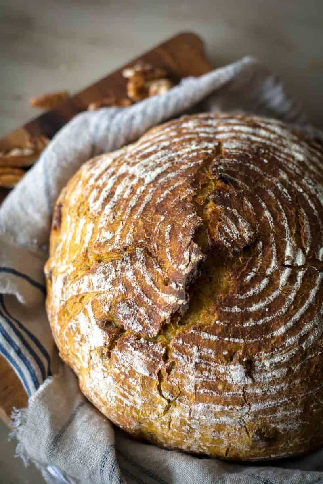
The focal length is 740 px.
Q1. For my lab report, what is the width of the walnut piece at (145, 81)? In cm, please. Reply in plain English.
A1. Measured across, the walnut piece at (145, 81) comes to 2.8 cm.

